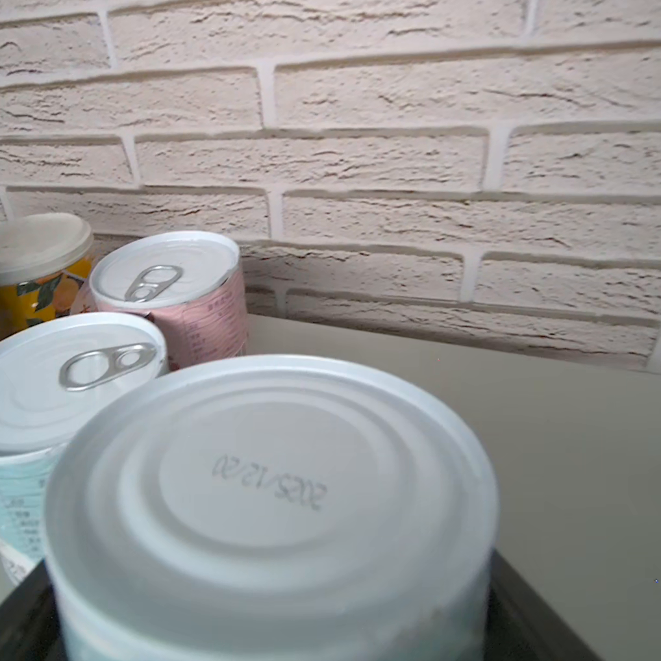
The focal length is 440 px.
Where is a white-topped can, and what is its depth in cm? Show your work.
Location: (271, 504)
Endpoints: (43, 523), (497, 523)
Span in pixels = 497 - 43 = 454 px
True span ≈ 6.5 cm
Depth = focal length × true span / span in pixels = 440 × 6.5 / 454 = 6.3 cm
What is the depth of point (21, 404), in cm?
14.2
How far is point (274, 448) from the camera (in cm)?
7.9
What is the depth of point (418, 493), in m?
0.067
